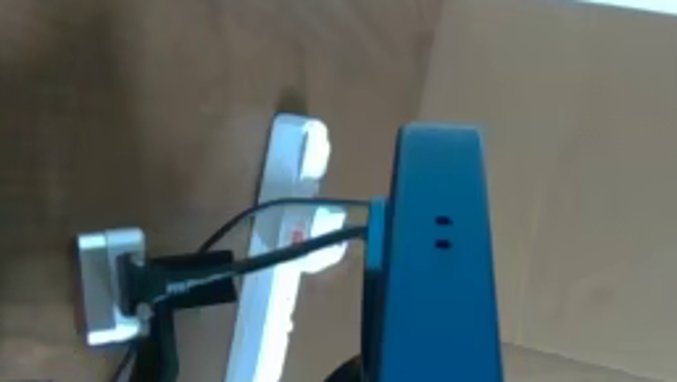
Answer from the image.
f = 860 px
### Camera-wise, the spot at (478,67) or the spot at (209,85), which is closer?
The spot at (209,85).

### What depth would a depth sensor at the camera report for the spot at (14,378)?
15.8 in.

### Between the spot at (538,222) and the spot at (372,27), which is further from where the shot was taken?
The spot at (538,222).

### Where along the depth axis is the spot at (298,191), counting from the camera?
24.7 in.

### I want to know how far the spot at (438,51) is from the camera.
40.2 in.

